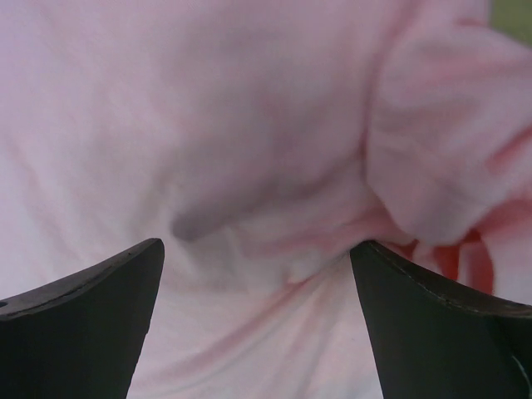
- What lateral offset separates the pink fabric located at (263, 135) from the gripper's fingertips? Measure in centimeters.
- right 0.3 cm
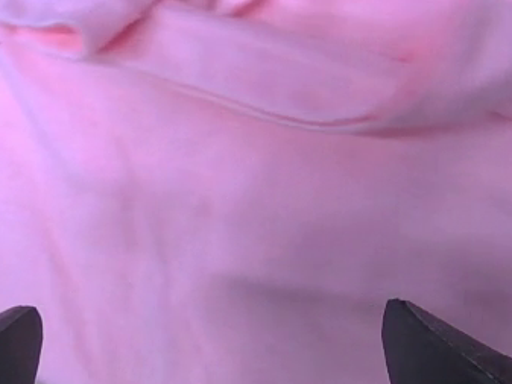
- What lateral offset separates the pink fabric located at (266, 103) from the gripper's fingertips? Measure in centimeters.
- right 1.7 cm
